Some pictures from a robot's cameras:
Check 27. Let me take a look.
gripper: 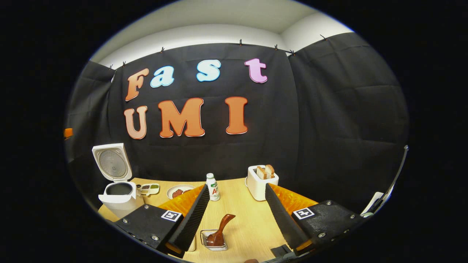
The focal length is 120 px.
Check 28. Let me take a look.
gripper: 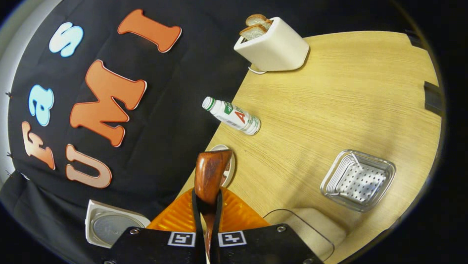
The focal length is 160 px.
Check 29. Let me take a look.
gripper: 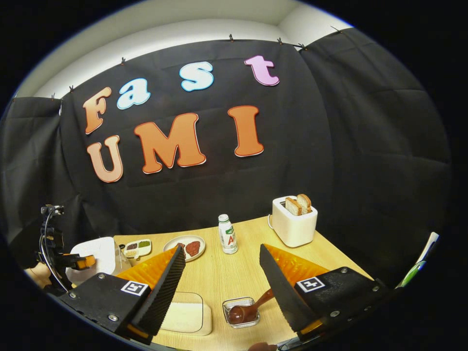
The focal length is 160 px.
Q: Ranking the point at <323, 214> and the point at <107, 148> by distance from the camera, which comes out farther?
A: The farther one is the point at <323, 214>.
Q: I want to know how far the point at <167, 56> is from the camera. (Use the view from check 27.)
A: Roughly 69.0 cm.
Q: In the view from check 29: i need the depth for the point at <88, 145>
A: Approximately 66.6 cm.
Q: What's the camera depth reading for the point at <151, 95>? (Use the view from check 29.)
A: It's about 66.5 cm away.
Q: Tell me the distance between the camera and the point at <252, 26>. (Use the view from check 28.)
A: 33.1 cm, roughly.
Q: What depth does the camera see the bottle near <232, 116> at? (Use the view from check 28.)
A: I'd say 42.6 cm.
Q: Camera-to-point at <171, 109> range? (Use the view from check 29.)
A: The point at <171, 109> sits about 69.9 cm away.
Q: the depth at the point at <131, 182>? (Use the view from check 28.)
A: Roughly 69.1 cm.
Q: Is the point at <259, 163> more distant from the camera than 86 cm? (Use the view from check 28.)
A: No
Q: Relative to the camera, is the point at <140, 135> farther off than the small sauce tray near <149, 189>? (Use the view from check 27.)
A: Yes
